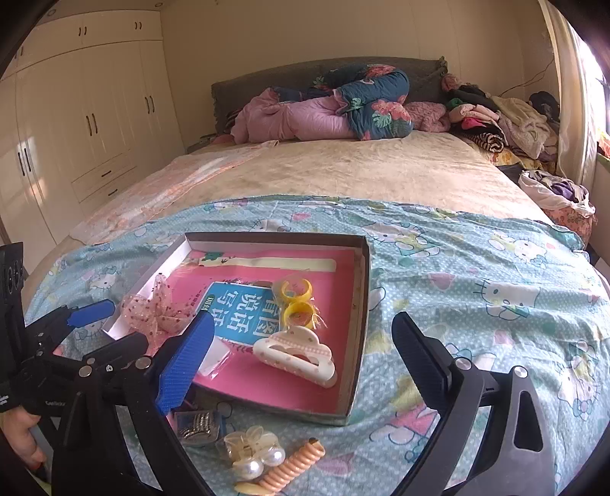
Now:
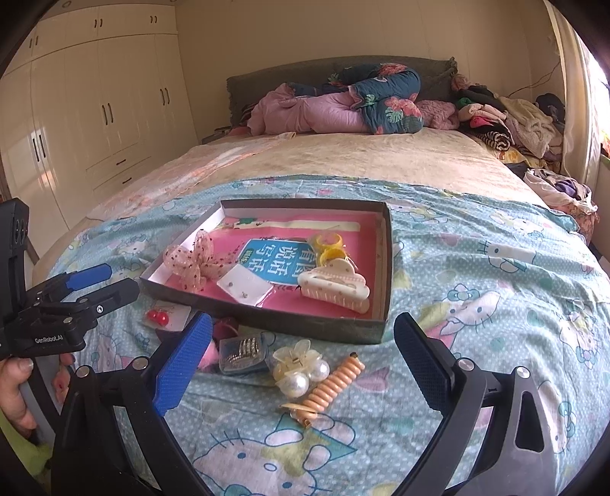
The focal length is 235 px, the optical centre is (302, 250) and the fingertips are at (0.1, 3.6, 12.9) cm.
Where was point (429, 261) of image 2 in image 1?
[414, 316]
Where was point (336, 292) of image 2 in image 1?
[295, 368]
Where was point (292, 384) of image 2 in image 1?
[245, 467]
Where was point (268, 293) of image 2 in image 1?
[224, 358]
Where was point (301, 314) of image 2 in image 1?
[253, 401]
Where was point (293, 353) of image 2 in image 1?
[245, 439]
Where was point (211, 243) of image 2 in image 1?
[169, 291]
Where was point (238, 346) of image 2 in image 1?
[192, 421]
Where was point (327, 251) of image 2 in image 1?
[292, 305]
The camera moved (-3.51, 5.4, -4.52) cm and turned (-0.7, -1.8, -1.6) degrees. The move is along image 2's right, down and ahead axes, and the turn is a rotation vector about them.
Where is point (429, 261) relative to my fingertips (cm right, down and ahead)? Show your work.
Match in image 1: (414, 316)
Lens distortion: too large to triangulate
Depth ≈ 25.4 cm
Right of the camera ≈ 15.4 cm
Down from the camera ≈ 1.3 cm
From the fingertips = (right, down, depth) - fingertips = (15.4, 1.3, 25.4) - (0.1, 3.6, 12.9) = (15.3, -2.3, 12.5) cm
Between the fingers? no
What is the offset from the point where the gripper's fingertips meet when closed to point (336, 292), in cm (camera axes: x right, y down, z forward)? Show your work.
Match in image 1: (295, 368)
Lens distortion: too large to triangulate
Depth ≈ 22.2 cm
Right of the camera = (x - centre x) · depth / focal length = (336 - 302) · 22.2 / 235 = 3.2 cm
Down from the camera = (y - centre y) · depth / focal length = (292 - 250) · 22.2 / 235 = 4.0 cm
From the fingertips = (right, down, depth) - fingertips = (3.2, 4.0, 22.2) - (0.1, 3.6, 12.9) = (3.1, 0.4, 9.3) cm
Between the fingers? no
